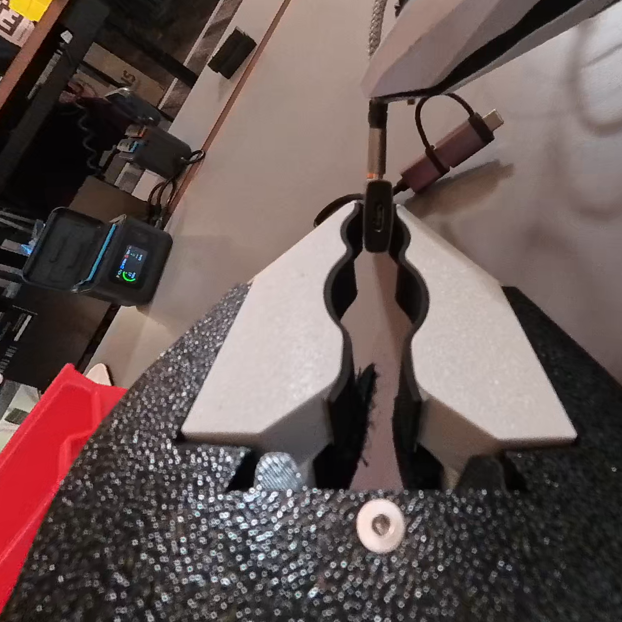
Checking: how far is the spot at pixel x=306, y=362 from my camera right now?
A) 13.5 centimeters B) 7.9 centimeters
B)
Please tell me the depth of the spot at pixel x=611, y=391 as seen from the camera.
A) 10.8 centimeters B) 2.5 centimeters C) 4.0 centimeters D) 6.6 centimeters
D)
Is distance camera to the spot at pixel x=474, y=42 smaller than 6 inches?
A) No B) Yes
B)
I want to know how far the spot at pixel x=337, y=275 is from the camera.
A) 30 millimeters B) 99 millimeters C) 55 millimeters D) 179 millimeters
B)
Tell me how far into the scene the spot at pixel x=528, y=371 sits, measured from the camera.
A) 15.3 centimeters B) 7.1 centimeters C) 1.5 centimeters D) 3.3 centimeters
B)
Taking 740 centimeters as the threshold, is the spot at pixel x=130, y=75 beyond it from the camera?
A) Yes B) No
B)
